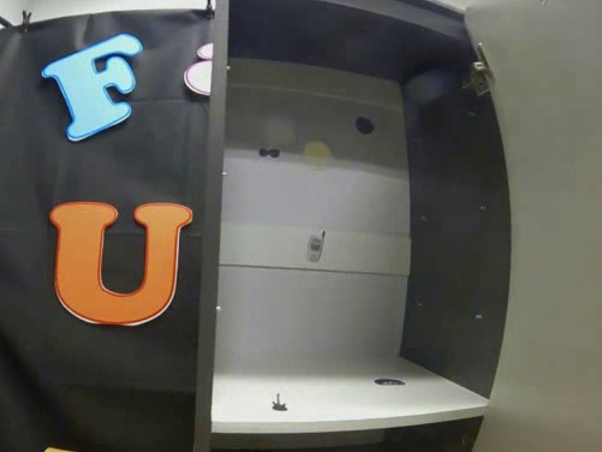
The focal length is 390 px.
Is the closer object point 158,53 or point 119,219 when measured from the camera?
point 119,219

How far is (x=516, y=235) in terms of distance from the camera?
402 mm

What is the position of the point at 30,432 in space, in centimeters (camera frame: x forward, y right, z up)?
(58.4, -59.6, -51.1)

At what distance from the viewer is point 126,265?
702 millimetres

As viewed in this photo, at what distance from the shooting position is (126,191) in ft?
2.440

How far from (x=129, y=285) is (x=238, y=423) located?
1.618ft

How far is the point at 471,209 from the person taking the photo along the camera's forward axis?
50.2 centimetres

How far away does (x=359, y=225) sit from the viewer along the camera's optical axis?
64.2 centimetres

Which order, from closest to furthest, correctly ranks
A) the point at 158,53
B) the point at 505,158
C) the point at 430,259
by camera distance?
the point at 505,158
the point at 430,259
the point at 158,53

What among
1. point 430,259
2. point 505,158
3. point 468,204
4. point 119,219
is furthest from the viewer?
point 119,219

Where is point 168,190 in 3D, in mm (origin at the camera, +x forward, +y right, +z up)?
(763, -268, 90)

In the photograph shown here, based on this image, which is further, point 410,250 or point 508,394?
point 410,250

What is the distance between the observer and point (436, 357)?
527 mm

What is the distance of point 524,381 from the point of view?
33.3 cm

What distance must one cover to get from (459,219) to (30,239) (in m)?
0.803

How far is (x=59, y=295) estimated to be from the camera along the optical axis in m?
0.657

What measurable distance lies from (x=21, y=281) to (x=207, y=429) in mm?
623

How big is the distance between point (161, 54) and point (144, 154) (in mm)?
326

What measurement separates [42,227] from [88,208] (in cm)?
11.5

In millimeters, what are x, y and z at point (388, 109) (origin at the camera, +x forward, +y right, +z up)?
(706, 177, 257)

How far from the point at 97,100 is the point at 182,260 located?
0.486 metres

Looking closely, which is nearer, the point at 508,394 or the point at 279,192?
the point at 508,394

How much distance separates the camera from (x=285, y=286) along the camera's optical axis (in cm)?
59.5
